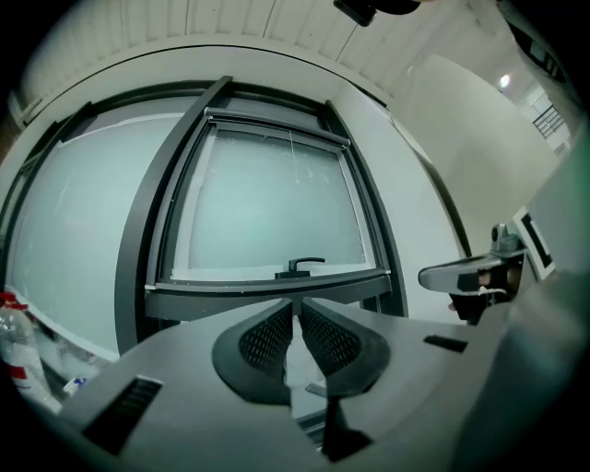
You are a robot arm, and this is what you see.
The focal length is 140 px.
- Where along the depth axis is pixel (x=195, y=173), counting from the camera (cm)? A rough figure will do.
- 46 cm, roughly.
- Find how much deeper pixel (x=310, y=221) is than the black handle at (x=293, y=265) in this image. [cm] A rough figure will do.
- Pixel (x=310, y=221) is 13 cm farther back.
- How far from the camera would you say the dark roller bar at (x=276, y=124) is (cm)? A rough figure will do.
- 60 cm.
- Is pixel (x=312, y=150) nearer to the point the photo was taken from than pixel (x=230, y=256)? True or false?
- false
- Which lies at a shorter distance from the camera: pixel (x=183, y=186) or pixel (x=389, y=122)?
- The nearer one is pixel (x=183, y=186).
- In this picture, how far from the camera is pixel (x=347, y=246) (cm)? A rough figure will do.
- Its depth is about 59 cm.
